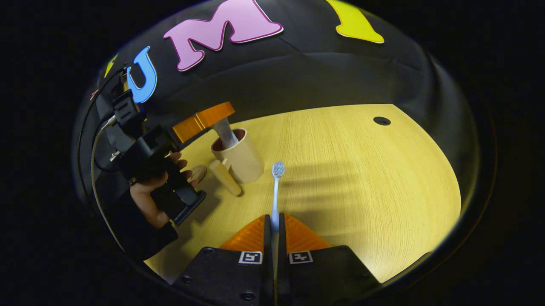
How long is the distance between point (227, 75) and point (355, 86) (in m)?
0.40

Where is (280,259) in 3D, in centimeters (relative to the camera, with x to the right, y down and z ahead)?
(0.5, 7.5, 6.4)

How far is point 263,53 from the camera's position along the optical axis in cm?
26.8

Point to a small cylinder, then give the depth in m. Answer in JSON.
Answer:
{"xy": [225, 177], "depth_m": 0.199}

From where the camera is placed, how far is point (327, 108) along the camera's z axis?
40.9 centimetres

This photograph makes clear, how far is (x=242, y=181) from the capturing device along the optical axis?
25.9 centimetres

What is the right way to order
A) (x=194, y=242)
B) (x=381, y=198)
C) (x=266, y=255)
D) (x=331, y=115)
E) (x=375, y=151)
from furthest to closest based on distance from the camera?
(x=331, y=115)
(x=375, y=151)
(x=194, y=242)
(x=381, y=198)
(x=266, y=255)

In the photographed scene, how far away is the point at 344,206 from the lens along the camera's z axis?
168 millimetres

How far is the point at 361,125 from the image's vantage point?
0.964ft

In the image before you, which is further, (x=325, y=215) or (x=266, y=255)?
(x=325, y=215)

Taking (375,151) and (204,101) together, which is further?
(204,101)

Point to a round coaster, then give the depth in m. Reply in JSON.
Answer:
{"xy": [198, 172], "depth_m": 0.341}

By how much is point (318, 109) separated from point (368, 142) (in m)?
0.23

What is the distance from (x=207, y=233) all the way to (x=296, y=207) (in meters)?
0.17

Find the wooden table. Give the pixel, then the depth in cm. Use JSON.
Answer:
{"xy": [362, 170], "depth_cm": 20.3}

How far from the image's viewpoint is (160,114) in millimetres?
455

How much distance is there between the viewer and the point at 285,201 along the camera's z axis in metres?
0.21

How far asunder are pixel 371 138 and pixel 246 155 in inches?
10.78

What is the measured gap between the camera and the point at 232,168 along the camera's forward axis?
23.5cm

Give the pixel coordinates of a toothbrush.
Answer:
[276, 191]

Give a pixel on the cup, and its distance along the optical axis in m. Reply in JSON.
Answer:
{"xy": [240, 155], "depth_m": 0.226}

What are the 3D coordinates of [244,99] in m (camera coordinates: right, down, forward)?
(-0.099, -0.220, 0.420)

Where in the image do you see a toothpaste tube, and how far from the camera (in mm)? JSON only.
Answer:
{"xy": [225, 134], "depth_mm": 202}
